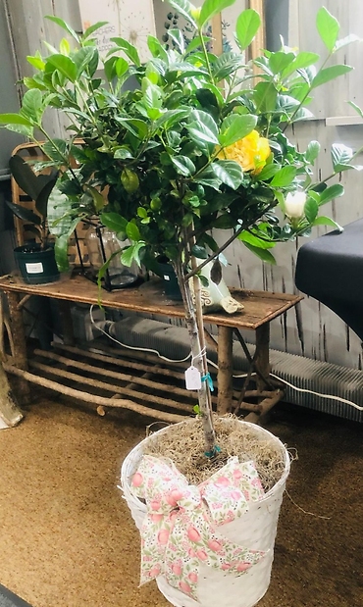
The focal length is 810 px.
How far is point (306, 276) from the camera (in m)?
1.465
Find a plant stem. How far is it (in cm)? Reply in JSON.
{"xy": [196, 355], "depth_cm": 156.4}
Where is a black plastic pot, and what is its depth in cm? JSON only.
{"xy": [36, 264], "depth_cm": 228.5}
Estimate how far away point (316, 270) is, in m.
1.451
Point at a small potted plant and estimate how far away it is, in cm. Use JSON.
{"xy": [34, 223], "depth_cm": 231.7}
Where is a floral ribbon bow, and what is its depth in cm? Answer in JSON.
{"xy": [193, 521], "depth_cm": 148.7}
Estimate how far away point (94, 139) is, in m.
1.401
